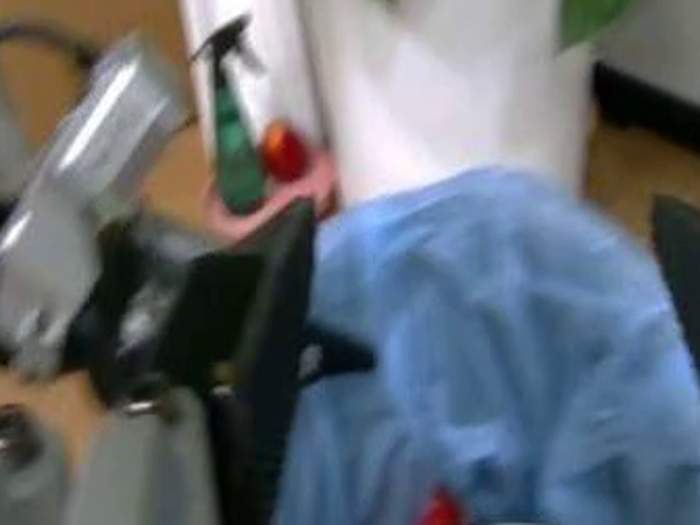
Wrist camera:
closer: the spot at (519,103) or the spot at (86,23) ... The spot at (519,103)
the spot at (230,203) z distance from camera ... 1.069 m
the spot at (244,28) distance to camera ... 0.974 m
